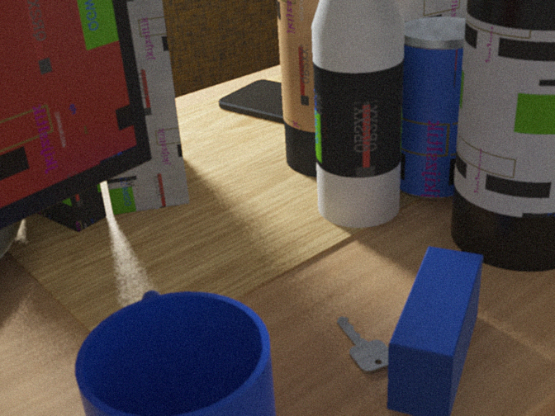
### Which is at a greater distance from the camera, the block at (434,333) or the spot at (481,61)? Reply in plain English.
Of the pair the block at (434,333) and the spot at (481,61), the one farther out is the spot at (481,61).

### Is the mug at (177,359) or is the key at (365,350) the farther one from the camera? Reply in plain English.
Of the mug at (177,359) and the key at (365,350), the more remote from the camera is the key.

### Distance of the spot at (112,304) from the lens? In mm, please. Reply in plain English.
Measured from the camera, the spot at (112,304) is 451 mm away.

### Please compare the spot at (359,158) and the spot at (85,131) and say which is nearer to the camera. Reply in plain English.
Of the spot at (359,158) and the spot at (85,131), the camera is closer to the spot at (85,131).

